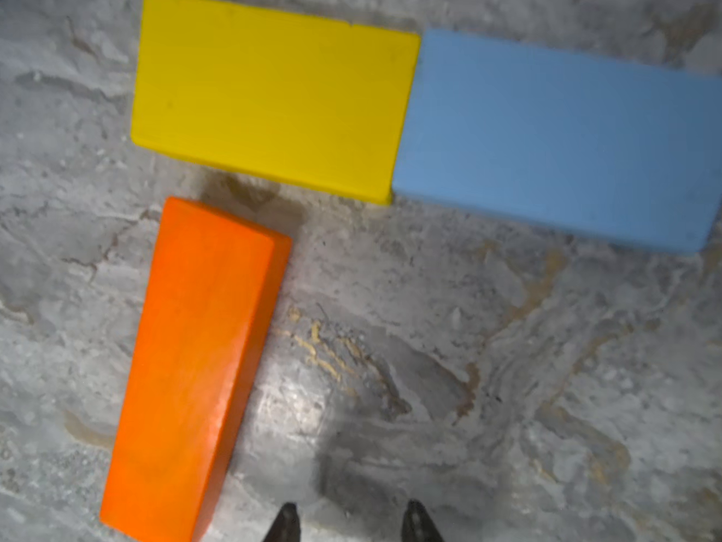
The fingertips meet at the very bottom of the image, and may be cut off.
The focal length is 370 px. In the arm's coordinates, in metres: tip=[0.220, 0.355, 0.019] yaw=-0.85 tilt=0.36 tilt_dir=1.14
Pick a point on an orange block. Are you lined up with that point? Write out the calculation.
Orange block: pixel (198, 380)
Where the gripper would land: (365, 500)
Offset right in the picture ~ -0.041 m
Offset up in the picture ~ 0.036 m
Picture right, in the arm's axes = (cos(yaw), sin(yaw)) = (cos(-0.85), sin(-0.85)) = (0.660, -0.751)
Picture up, in the arm's axes = (-sin(yaw), cos(yaw)) = (0.751, 0.660)
Move = offset right * picture right + offset up * picture up = -0.041 * (0.660, -0.751) + 0.036 * (0.751, 0.660) = (0.000, 0.055) m
New position = tip + move = (0.220, 0.355) + (0.000, 0.055) = (0.220, 0.410) m
Length of the move = sqrt(0.000**2 + 0.055**2) = 0.055 m
Lined up (within 0.02 m)? 0.055 >= 0.02, so no
